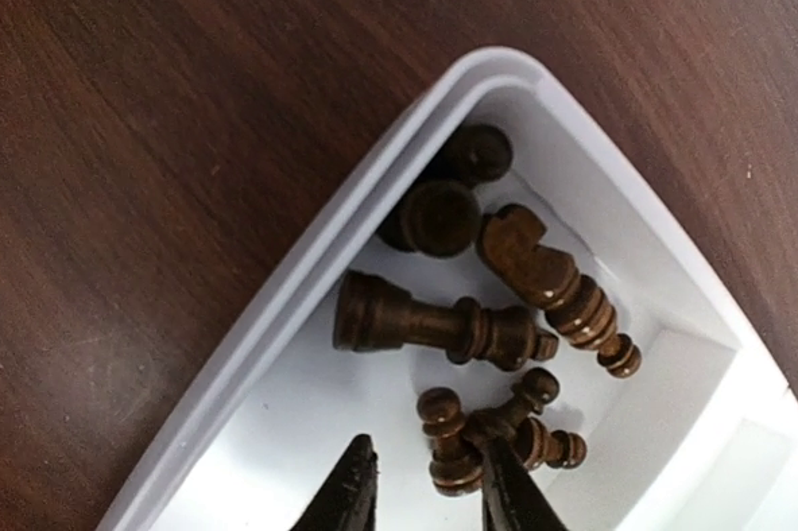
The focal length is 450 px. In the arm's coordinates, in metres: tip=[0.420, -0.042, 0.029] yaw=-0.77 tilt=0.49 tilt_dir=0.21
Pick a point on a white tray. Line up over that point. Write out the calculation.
White tray: at (720, 464)
Where the gripper would land: (410, 422)
Error right in the image ≈ 0.132 m
Error up in the image ≈ -0.052 m
Image right, in the arm's axes = (cos(yaw), sin(yaw)) = (cos(-0.77), sin(-0.77)) = (0.718, -0.696)
Image up, in the arm's axes = (-sin(yaw), cos(yaw)) = (0.696, 0.718)
Move = error right × image right + error up × image up = 0.132 × (0.718, -0.696) + (-0.052) × (0.696, 0.718) = (0.059, -0.129) m
Target = tip + move = (0.420, -0.042) + (0.059, -0.129) = (0.479, -0.171) m
Length of the move = √(0.059² + (-0.129)²) = 0.142 m
Already lined up (within 0.02 m)? 0.142 ≥ 0.02, so no
